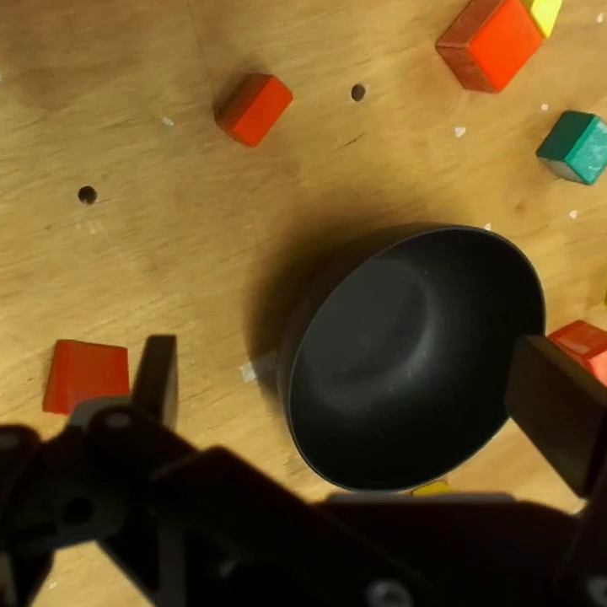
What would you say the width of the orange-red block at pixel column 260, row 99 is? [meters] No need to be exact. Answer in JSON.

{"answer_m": 0.03}

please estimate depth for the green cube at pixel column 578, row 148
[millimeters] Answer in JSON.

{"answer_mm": 381}

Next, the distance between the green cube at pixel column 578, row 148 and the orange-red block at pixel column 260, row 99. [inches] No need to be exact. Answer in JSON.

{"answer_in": 8}

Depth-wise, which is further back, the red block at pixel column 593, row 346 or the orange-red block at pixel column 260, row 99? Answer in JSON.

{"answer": "red block"}

